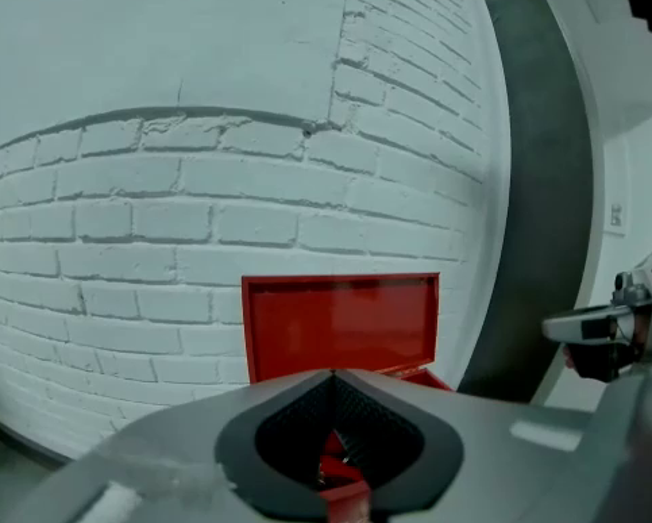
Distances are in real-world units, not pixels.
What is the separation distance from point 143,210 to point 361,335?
1.308 ft

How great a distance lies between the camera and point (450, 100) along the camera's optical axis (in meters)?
0.325

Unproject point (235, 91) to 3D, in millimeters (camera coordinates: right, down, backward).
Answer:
(-125, -239, -222)

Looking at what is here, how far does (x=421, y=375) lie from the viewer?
1.109 feet

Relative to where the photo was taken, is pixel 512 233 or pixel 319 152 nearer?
pixel 319 152

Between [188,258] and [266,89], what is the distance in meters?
0.266

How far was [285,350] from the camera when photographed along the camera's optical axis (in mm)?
314

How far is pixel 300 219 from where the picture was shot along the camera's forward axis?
29.4 centimetres

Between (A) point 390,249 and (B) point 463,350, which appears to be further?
(B) point 463,350

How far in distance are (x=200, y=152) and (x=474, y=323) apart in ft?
2.165

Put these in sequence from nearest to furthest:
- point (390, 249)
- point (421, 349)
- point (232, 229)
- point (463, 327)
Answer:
1. point (232, 229)
2. point (390, 249)
3. point (421, 349)
4. point (463, 327)

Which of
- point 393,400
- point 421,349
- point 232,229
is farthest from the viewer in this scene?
point 421,349

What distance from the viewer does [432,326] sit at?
1.260 ft

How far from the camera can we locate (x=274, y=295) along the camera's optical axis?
0.985 feet

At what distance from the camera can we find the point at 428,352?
1.270 ft

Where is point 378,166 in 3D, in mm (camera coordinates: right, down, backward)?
(86, -155, -312)

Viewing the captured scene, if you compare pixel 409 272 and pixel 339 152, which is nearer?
pixel 339 152

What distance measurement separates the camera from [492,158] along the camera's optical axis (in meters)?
0.374

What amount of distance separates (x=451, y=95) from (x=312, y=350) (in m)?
0.583

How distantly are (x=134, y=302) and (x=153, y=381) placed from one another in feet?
0.521

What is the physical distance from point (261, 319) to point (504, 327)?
533 millimetres

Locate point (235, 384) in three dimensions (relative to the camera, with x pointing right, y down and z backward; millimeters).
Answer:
(-162, 221, -315)

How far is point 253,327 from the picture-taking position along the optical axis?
289 millimetres
